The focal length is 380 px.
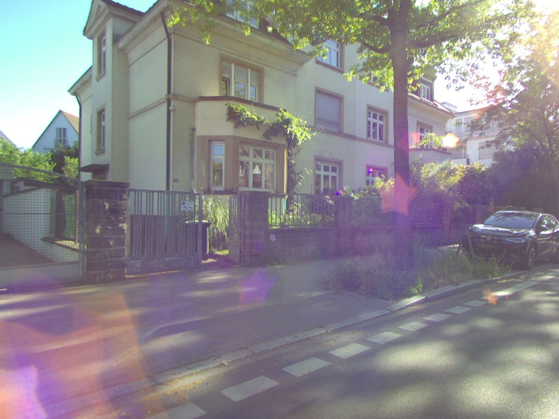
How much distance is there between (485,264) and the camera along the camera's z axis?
8.95m

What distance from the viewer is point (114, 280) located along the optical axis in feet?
23.7

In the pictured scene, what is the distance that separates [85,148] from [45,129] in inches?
1583

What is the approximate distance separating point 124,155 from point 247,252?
32.1 ft

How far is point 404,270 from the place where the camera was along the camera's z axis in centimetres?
762

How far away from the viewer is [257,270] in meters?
8.56

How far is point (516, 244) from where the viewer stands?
1017cm

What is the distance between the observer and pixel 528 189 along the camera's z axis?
24.7 meters

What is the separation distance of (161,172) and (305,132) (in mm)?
5979

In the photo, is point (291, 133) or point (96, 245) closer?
point (96, 245)

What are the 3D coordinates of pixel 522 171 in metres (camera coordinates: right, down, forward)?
(16.55, -2.55, 25.12)

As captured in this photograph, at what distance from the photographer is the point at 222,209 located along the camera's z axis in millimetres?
12421

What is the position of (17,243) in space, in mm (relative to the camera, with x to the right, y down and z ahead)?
(-8790, 1115, 13295)

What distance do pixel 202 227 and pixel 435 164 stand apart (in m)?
17.0

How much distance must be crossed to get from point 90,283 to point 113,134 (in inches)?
424

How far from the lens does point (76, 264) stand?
23.2ft

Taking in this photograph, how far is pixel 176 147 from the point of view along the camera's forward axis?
13392mm

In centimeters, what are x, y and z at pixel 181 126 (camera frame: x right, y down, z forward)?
(-341, -280, 1352)

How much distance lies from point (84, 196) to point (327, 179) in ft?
44.2

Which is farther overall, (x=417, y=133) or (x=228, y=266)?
(x=417, y=133)

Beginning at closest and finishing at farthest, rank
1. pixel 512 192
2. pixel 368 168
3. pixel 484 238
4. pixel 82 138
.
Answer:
pixel 484 238 → pixel 368 168 → pixel 82 138 → pixel 512 192

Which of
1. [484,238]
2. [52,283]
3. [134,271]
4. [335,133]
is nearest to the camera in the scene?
[52,283]

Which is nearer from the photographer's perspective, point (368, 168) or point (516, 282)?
point (516, 282)
